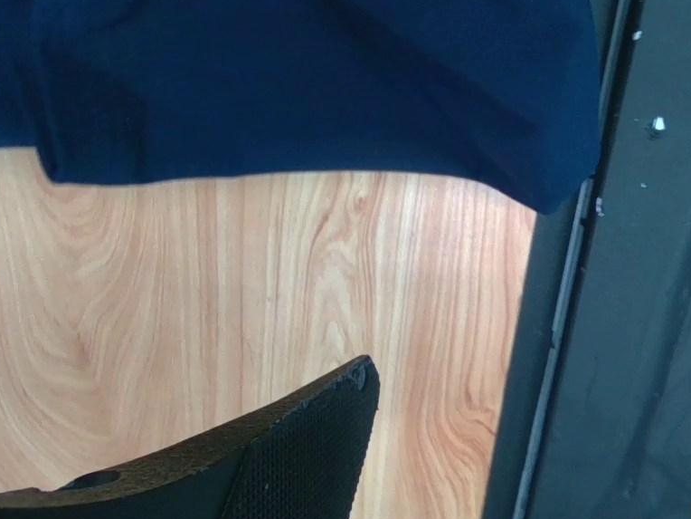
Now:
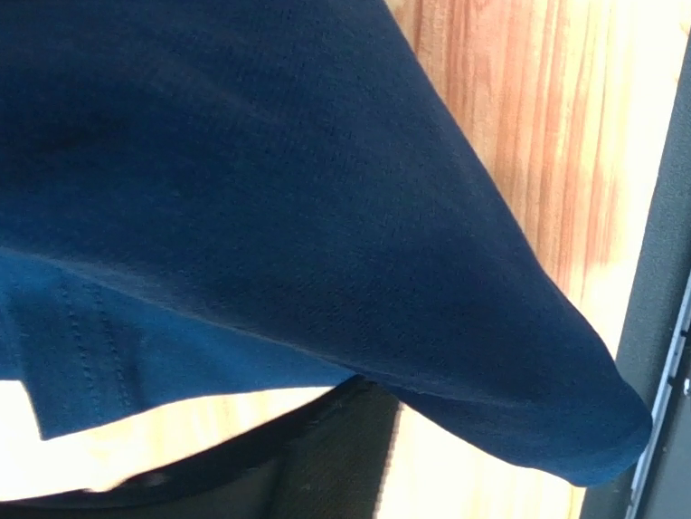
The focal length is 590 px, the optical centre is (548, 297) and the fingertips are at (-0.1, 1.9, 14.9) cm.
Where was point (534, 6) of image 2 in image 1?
out of view
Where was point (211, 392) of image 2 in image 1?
[203, 170]
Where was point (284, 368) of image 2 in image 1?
[276, 147]
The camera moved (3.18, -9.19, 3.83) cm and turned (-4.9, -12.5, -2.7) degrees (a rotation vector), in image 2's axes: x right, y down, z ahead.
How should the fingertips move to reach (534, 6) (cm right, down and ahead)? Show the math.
In image 1: out of view, so can't triangulate
Depth by eye ≈ 14.3 cm
Right of the camera = (x − centre x) × depth / focal length = (534 − 548) × 14.3 / 590 = -0.3 cm
Down from the camera = (y − centre y) × depth / focal length = (6 − 297) × 14.3 / 590 = -7.1 cm
From the fingertips = (right, down, depth) − fingertips = (-0.3, -7.1, 14.3) − (-0.1, 1.9, 14.9) = (-0.2, -9.0, -0.6) cm
Would the fingertips close on that exact spot? no
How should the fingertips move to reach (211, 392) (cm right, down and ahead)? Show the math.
In image 1: (203, 170)
Lens distortion: small
Without the rotation = (203, 170) rotated by (4.9, 12.5, 2.7) degrees = (360, 118)
Parallax in y = 118 − 392 = -274 px
Pixels from centre = 118 − 297 = -179 px
Depth = (focal length × move down − pixels from centre × move ahead) / parallax = (590 × (-9.19) − (-179) × 3.83) / (-274) = (-5422.1 − (-685.57)) / (-274) = -4736.53 / (-274) = 17.3 cm
Right of the camera = (x − centre x) × depth / focal length = (211 − 548) × 17.3 / 590 = -9.9 cm
Down from the camera = (y − centre y) × depth / focal length = (392 − 297) × 17.3 / 590 = 2.8 cm
From the fingertips = (right, down, depth) − fingertips = (-9.9, 2.8, 17.3) − (-0.1, 1.9, 14.9) = (-9.8, 0.9, 2.4) cm
Would the fingertips close on that exact spot? no
